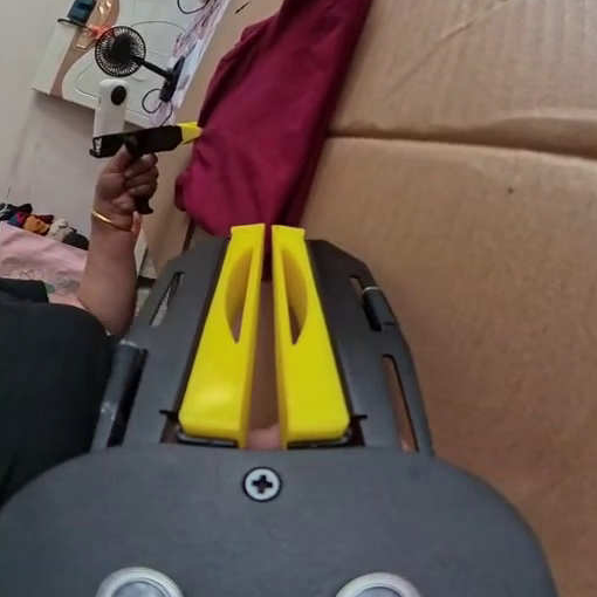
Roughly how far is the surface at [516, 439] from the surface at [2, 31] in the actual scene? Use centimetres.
~248.7 cm
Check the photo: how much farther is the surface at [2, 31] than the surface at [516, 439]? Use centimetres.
~82.8 cm
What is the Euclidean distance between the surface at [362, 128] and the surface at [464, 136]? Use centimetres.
~8.7 cm
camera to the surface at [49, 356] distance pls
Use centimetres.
~37.9 cm
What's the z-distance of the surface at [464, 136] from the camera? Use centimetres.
~15.0 cm
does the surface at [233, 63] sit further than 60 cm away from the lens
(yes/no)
no
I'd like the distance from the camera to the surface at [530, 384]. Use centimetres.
~11.6 cm
